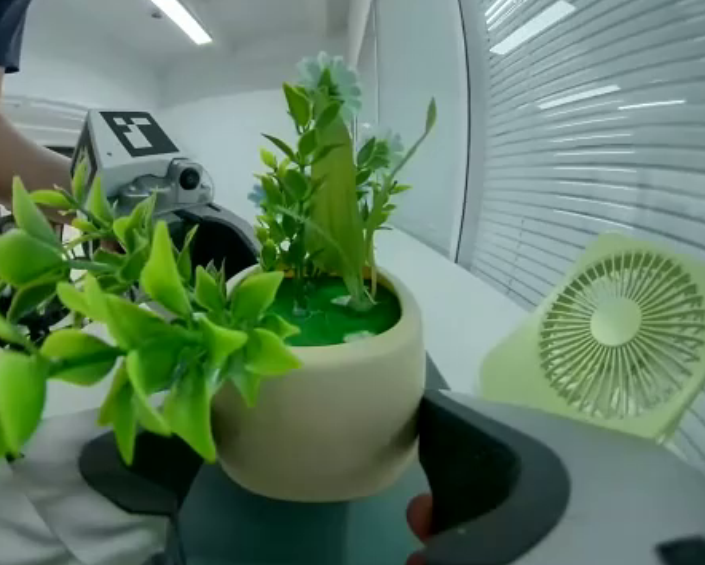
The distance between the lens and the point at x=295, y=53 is 227 cm.
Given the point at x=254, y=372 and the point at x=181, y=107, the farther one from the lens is the point at x=181, y=107.
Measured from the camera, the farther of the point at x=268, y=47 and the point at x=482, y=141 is the point at x=268, y=47.
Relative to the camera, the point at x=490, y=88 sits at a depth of 39 cm.
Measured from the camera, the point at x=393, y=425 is 9 cm away.
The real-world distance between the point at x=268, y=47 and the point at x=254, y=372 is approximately 386 cm.
